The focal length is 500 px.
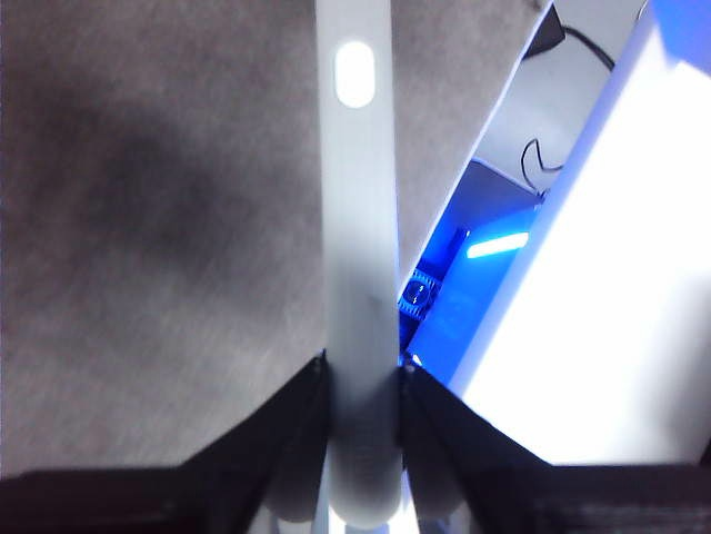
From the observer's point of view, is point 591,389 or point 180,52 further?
point 591,389

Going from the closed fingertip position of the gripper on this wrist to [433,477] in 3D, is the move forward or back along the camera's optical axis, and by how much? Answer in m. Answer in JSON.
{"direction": "back", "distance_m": 0.038}

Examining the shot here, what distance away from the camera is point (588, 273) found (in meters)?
0.248

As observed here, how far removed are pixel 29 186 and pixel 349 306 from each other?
0.173 meters

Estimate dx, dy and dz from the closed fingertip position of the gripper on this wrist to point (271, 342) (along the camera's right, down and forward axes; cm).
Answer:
(-4.2, 0.7, 9.6)

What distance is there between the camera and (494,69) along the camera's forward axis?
239mm

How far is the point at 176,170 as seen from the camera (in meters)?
0.220

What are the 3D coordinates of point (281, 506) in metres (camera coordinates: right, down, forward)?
(-0.014, 0.040, 0.085)

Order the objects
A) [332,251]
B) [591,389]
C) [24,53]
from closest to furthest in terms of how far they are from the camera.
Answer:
[332,251] → [24,53] → [591,389]

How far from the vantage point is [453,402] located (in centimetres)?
10.2

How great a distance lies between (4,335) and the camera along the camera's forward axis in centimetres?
21.3

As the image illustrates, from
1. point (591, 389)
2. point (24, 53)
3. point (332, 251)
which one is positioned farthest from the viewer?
point (591, 389)

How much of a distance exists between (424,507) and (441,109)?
182 mm

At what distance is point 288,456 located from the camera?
0.087 m

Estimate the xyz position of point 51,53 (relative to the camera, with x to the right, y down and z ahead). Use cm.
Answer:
(-13.1, -9.0, 21.2)

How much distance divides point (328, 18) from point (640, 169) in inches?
7.89

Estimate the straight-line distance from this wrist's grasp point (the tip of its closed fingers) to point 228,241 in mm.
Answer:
116

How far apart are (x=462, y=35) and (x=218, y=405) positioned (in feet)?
0.666

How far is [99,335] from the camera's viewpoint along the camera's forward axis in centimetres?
21.8

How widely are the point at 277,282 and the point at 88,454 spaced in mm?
109

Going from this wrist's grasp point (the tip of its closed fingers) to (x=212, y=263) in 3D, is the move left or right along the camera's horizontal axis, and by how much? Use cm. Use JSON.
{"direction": "left", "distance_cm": 6.7}

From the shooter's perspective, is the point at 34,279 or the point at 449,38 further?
the point at 449,38

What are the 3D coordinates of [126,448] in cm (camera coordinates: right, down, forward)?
(-10.4, 7.9, 22.1)

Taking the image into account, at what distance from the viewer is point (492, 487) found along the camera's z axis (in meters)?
0.065

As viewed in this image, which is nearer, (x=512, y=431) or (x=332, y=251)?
(x=332, y=251)

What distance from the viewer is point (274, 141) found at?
0.742ft

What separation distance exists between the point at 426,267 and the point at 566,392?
2.041 feet
